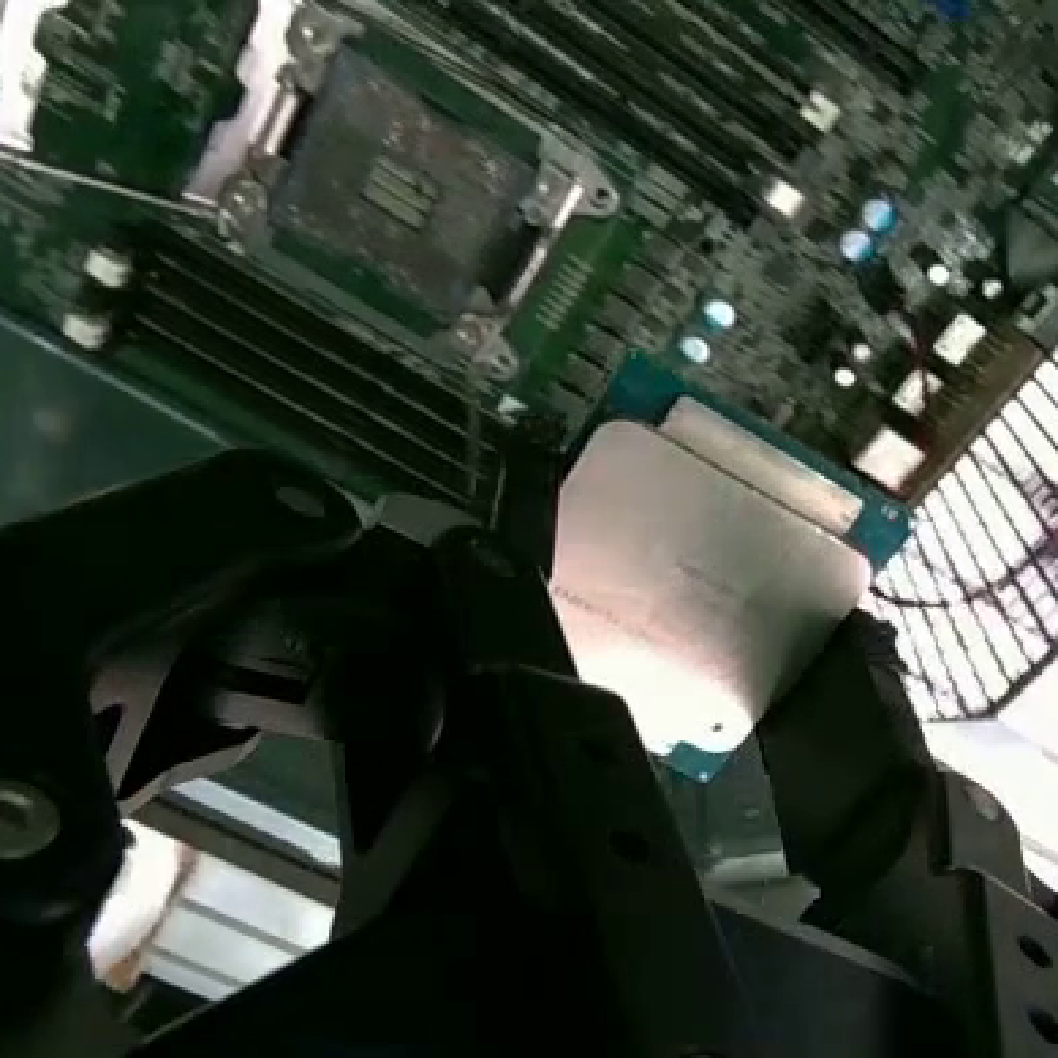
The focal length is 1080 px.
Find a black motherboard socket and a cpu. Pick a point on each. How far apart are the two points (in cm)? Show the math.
Black motherboard socket: pixel (393, 178), depth ≈ 29.2 cm
Cpu: pixel (708, 577), depth ≈ 14.2 cm
Offset in the image plane ≈ 13.8 cm
Depth offset = 29.2 − 14.2 = 15.0 cm
Straight-line distance = √(offset in the image plane² + depth offset²) = √(13.8² + 15.0²) = 20.4 cm
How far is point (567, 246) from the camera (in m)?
0.301
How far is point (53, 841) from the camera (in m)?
0.063
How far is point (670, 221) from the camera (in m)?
0.298
